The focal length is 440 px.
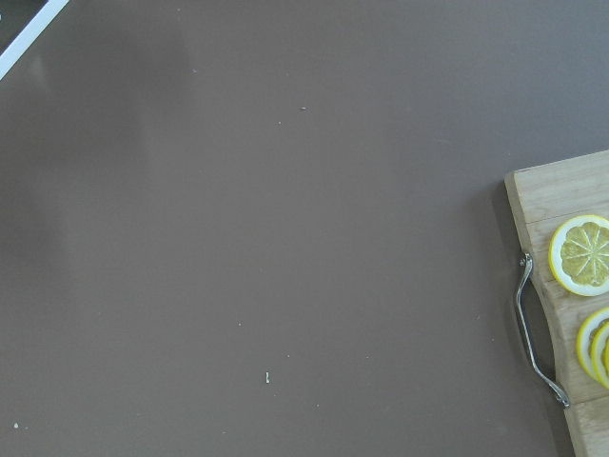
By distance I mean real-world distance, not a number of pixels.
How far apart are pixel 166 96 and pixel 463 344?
0.300m

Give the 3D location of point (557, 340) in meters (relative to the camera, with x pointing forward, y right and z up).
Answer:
(0.327, 0.187, -0.081)

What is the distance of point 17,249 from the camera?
13.21 inches

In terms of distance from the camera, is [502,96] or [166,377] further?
[502,96]

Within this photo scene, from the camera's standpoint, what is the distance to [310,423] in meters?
0.330

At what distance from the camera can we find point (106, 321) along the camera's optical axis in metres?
0.332

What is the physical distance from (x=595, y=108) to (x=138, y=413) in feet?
1.405

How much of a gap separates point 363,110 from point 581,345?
0.776 feet

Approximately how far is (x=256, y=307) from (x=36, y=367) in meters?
0.169

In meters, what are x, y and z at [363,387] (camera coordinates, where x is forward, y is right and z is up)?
(0.333, 0.044, -0.117)

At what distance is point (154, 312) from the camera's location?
334 millimetres

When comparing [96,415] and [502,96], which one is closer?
[96,415]

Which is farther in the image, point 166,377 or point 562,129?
point 562,129

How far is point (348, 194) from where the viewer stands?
0.344m

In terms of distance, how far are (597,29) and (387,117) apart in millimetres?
191

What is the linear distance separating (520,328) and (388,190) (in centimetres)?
14.5

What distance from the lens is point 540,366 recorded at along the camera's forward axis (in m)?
0.336

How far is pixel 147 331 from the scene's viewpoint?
1.091 feet

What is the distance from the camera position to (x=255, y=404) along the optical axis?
0.330 m

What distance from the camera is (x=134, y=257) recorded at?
33.7 centimetres

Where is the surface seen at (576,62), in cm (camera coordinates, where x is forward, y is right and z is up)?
(35.8, 22.0, 13.7)
